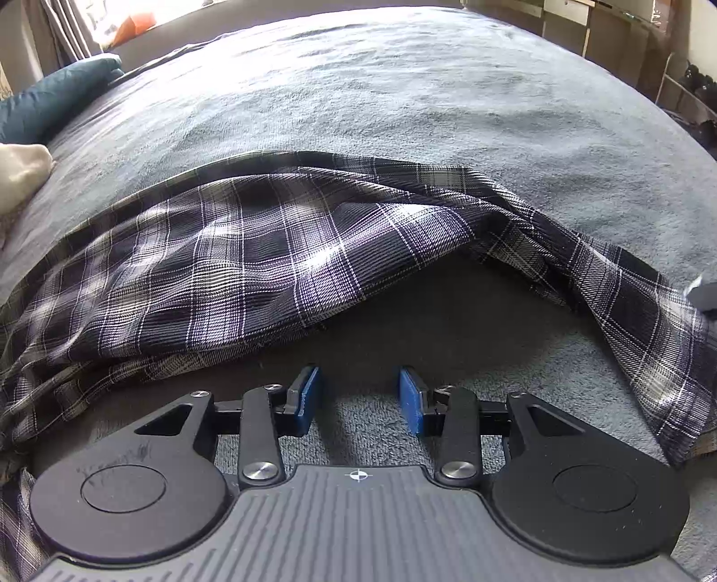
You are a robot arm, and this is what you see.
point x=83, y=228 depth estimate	227 millimeters
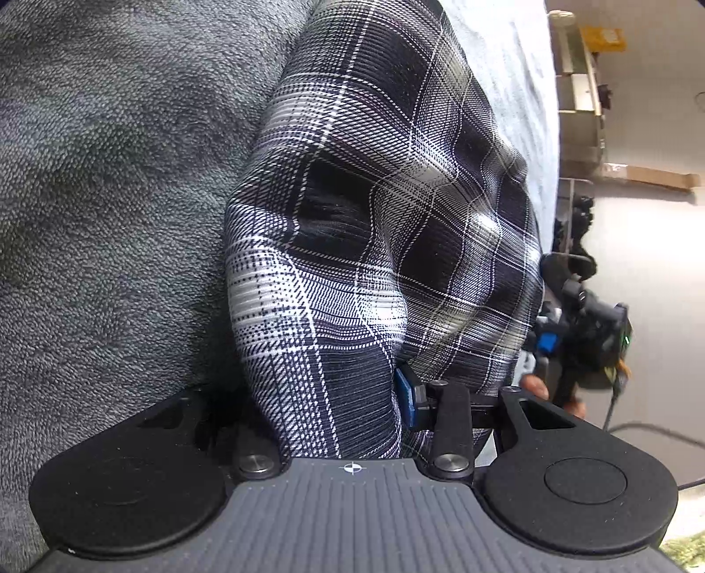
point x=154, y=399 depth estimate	95 millimeters
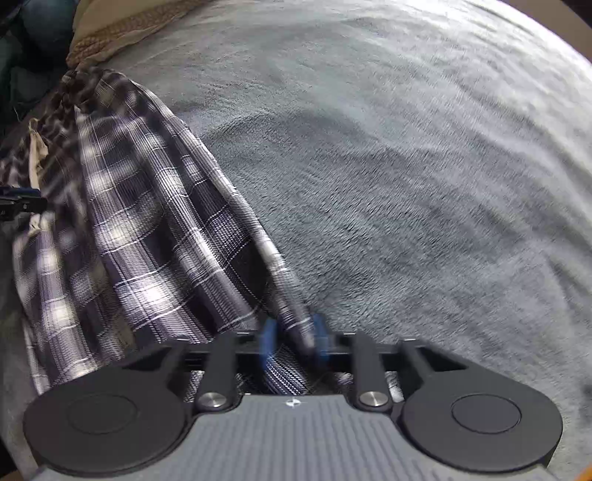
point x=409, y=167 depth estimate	192 millimeters
